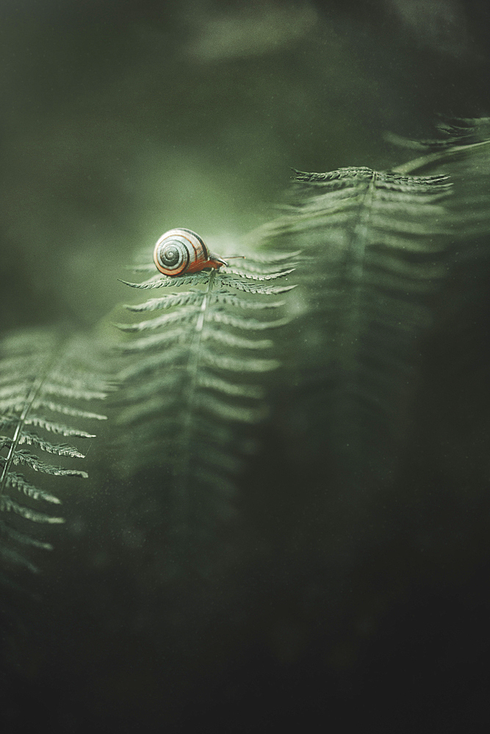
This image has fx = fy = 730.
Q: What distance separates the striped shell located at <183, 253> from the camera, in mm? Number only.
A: 278
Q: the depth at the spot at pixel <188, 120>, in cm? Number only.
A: 29.7
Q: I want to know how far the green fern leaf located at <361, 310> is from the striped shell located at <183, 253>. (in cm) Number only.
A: 7.1
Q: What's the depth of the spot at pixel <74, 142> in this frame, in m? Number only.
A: 0.301
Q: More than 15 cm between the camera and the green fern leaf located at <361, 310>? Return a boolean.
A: True
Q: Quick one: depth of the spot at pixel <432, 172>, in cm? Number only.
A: 28.8
